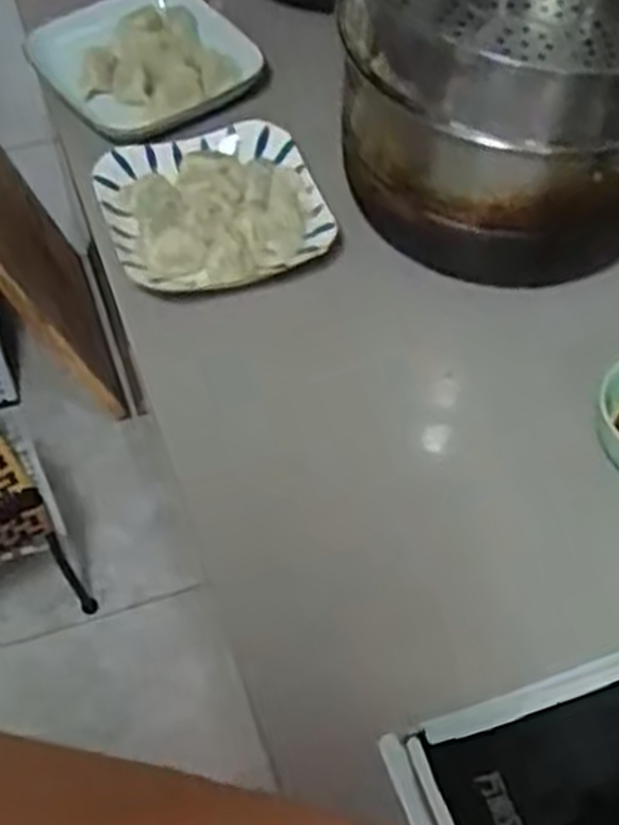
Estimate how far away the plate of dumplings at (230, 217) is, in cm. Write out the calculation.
Opposite edges: (109, 234), (319, 189)
True size ~ 18.5 cm
Size in the image = sqrt((319 - 109)**2 + (234 - 189)**2) = 215 px
Focal length ~ 1050 px
Distance = focal length * true size / size in the image = 1050 * 18.5 / 215 = 90.3 cm
